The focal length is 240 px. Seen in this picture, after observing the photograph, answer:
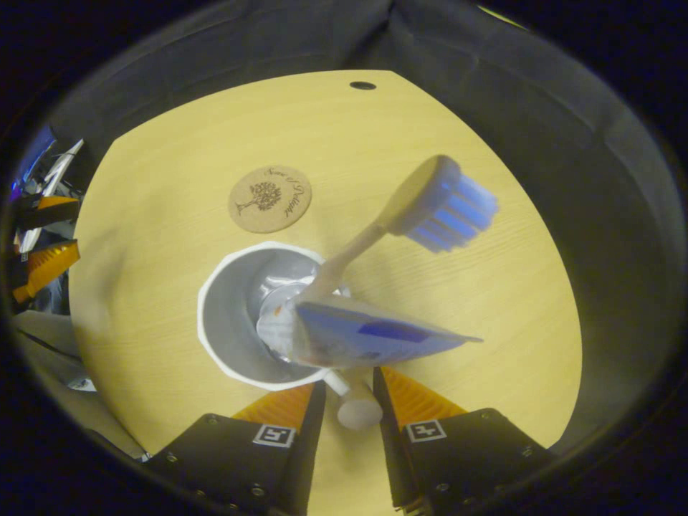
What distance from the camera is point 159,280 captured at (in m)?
0.195

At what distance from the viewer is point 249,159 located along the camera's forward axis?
252mm

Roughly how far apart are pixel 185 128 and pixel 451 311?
1.700ft

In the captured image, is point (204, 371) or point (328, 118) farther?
point (328, 118)

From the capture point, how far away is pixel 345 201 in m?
0.236

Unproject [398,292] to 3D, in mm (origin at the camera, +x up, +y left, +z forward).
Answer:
(-36, -50, 207)

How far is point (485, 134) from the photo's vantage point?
332 millimetres

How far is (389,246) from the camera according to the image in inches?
8.73

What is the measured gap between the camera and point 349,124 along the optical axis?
0.284 m

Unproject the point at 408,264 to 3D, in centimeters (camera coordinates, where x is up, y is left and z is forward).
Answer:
(-0.7, -6.2, 21.6)

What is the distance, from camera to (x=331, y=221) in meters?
0.228

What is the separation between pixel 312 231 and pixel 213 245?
0.107 meters

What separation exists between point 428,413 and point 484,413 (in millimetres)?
26

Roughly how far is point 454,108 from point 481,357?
1.805 ft

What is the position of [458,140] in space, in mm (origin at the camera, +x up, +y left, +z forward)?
(216, -182, 292)

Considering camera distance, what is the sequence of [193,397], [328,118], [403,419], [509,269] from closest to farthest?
[403,419]
[193,397]
[509,269]
[328,118]

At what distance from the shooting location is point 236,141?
0.864 ft

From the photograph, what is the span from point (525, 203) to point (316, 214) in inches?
11.96

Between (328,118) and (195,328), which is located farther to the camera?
(328,118)

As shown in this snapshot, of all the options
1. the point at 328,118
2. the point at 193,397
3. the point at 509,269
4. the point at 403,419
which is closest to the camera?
the point at 403,419

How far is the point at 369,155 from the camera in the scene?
26.1 centimetres

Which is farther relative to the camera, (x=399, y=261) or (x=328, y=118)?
(x=328, y=118)

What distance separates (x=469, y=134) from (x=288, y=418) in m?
0.465
